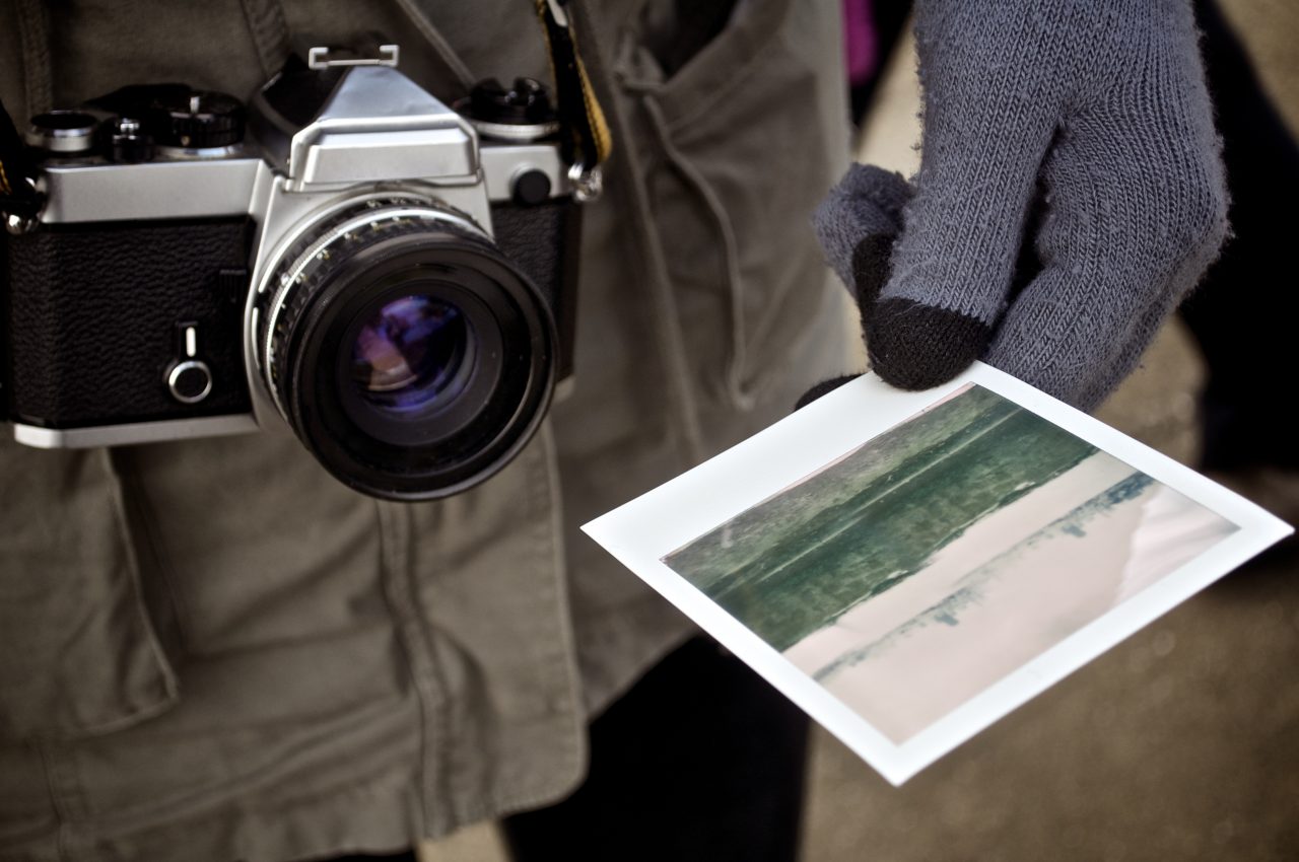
The estimated depth of the lens barrel from the camera is 420 millimetres.
Seen from the camera, the dark fingertip patch at (923, 343) lies at a depth of 361 millimetres.
The front-to-back separation from the surface at (1067, 157) back to the surface at (236, 608) is 63 millimetres.
Measured in 3D, the distance from the dark fingertip patch at (923, 343) to the lens barrel at (404, 349) is 113 millimetres.
The surface at (254, 526) lies at roughly 430 millimetres from the camera.
